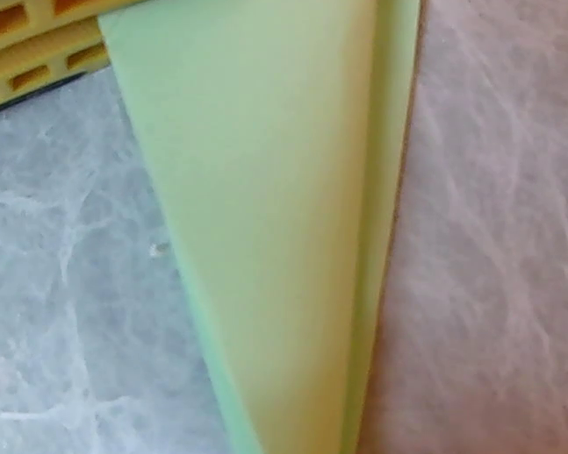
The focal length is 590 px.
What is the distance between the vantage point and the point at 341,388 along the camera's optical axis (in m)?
0.09

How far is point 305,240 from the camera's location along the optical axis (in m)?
0.09

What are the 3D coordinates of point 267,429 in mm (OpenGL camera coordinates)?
(-3, -32, -91)

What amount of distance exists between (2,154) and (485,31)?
102 millimetres

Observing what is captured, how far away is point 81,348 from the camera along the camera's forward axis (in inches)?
4.26

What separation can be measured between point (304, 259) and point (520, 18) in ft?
0.19

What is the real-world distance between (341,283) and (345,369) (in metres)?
0.01

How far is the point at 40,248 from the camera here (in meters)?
0.11

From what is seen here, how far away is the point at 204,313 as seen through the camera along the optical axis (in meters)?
0.10

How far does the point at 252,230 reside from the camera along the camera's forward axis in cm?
9.4

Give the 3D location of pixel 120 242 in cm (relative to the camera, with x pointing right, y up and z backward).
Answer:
(-3.1, -0.2, -10.9)

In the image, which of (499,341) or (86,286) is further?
(86,286)

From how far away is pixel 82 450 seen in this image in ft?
0.34

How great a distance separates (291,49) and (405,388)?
58 mm

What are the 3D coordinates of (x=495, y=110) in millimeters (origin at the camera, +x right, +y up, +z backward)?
(34, 20, -91)

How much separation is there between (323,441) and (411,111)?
5.5 cm

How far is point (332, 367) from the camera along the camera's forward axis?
0.297ft

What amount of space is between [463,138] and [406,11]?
0.03 meters

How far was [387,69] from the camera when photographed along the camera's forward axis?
96mm

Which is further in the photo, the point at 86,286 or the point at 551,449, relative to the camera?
the point at 86,286
